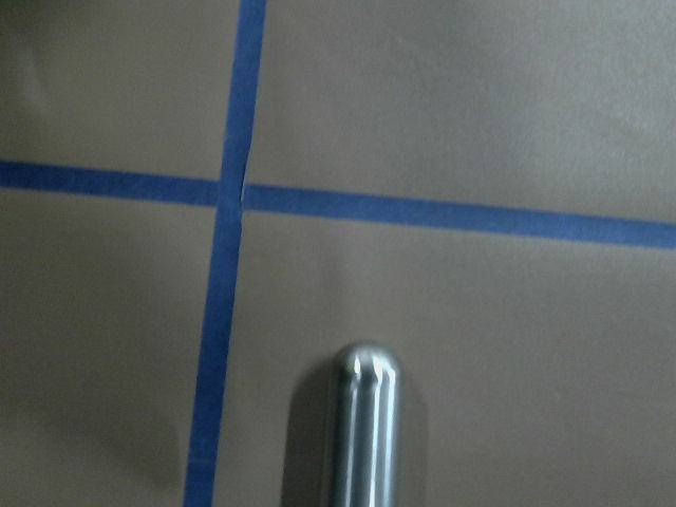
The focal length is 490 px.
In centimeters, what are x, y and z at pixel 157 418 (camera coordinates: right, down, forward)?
(-6.1, 5.5, 16.7)

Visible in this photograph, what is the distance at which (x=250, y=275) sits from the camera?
0.562 feet

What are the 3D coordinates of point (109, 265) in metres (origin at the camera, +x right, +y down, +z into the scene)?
(-0.080, 0.003, 0.171)

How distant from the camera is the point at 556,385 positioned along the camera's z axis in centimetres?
16.8

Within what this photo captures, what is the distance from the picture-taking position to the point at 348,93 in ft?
0.582

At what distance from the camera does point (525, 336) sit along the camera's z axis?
170 mm

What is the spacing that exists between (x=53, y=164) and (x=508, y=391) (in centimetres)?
17.8

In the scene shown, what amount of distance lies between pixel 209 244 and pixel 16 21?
11.1 centimetres

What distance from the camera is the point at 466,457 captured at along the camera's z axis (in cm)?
16.6

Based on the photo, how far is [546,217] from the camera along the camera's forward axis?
0.174m

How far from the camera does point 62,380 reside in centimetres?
16.8

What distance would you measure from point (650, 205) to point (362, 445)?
0.130 meters

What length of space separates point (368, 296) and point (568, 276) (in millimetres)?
71

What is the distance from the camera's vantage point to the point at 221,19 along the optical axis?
18.0 centimetres

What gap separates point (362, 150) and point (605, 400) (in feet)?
0.396

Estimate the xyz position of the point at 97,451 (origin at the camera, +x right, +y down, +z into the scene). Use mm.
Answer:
(-81, 66, 166)

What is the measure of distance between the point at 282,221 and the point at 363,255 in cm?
3.1

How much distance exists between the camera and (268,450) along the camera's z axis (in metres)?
0.166
